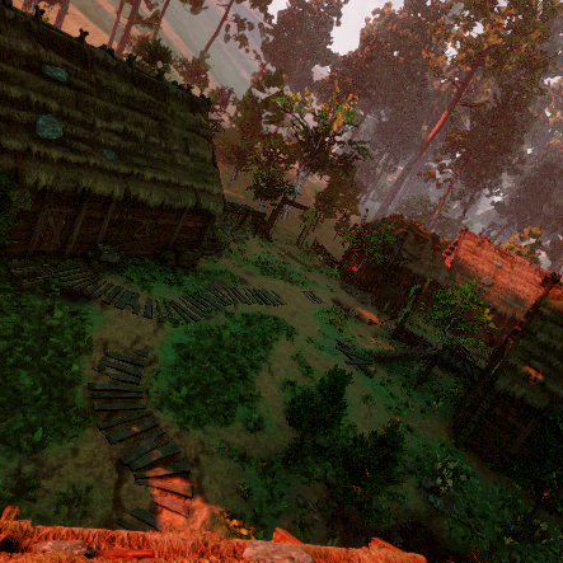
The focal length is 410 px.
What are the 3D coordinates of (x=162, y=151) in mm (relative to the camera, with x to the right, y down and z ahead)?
(-5492, -6036, 18509)

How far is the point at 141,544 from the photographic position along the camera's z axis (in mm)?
5178

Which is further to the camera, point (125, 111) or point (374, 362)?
point (374, 362)

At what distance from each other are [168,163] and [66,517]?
46.8 feet

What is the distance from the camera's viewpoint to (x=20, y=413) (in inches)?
412

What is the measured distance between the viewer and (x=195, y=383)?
14262 mm

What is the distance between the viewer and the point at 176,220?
20.1 metres

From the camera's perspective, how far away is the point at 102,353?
13.4m

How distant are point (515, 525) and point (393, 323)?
14.5m

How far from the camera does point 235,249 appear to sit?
26.4 meters

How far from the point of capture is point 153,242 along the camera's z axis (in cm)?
1982

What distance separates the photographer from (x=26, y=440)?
974cm

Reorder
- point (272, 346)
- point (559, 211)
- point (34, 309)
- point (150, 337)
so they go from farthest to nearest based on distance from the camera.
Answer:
point (559, 211) > point (272, 346) > point (150, 337) > point (34, 309)

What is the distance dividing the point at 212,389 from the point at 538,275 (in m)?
34.0

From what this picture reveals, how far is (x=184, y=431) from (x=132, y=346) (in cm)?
357

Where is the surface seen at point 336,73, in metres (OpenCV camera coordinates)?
(8.82, -33.54, 62.11)

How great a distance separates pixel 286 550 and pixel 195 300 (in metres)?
14.2

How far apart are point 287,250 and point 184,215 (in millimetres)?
11869

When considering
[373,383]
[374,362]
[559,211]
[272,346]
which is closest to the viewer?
[272,346]

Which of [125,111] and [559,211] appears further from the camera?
[559,211]

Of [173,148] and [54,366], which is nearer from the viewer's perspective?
[54,366]

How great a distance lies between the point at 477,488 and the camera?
16.4 m

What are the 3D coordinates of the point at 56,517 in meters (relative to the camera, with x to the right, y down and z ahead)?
(-4.55, 4.75, 8.94)
